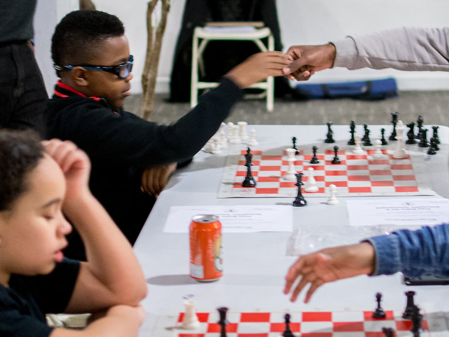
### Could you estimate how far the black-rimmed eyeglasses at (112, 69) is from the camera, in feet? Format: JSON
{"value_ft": 9.5}

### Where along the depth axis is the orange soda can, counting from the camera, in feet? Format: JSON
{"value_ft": 7.7}

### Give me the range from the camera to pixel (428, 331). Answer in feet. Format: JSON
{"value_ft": 7.2}

